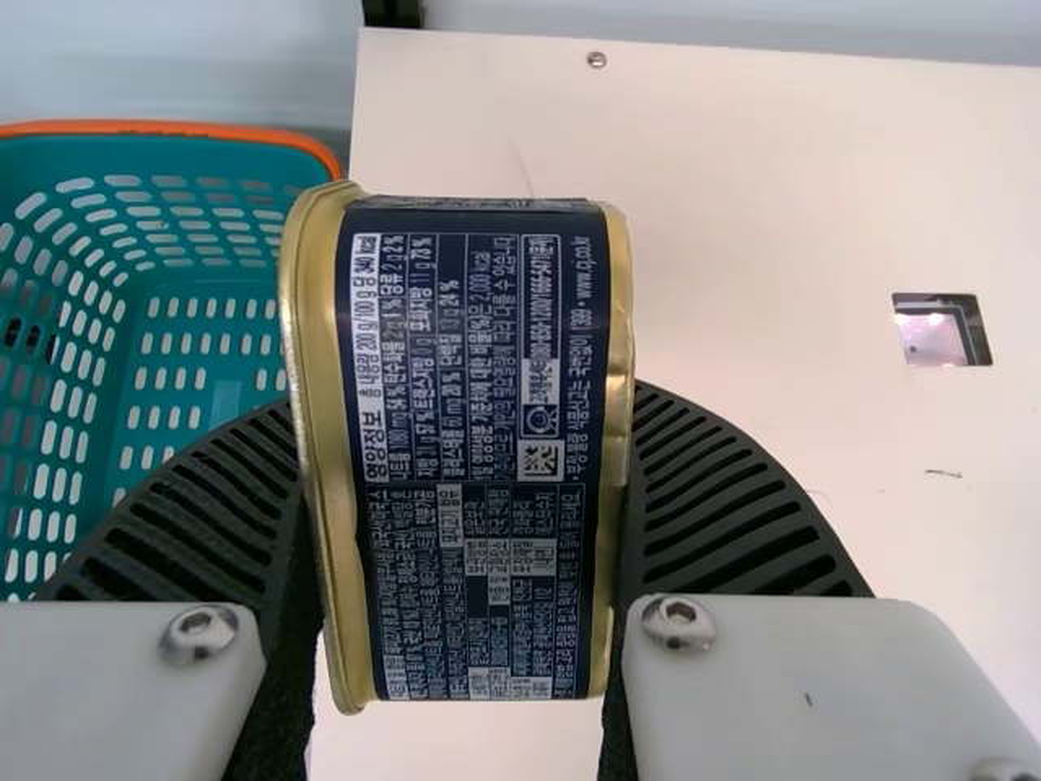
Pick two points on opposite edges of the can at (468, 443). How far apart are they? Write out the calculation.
Real span ~ 4.9 cm
Opposite edges: (299, 449), (631, 439)
Apparent span = sqrt((631 - 299)**2 + (449 - 439)**2) = 332 px
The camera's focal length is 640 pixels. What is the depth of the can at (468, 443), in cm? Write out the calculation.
Distance = focal length * real span / apparent span = 640 * 4.9 / 332 = 9.4 cm
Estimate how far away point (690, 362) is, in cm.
39.8
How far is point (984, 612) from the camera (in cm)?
36.9
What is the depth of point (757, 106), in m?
0.47
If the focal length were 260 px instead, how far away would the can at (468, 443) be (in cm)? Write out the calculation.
Distance = focal length * real span / apparent span = 260 * 4.9 / 332 = 3.8 cm
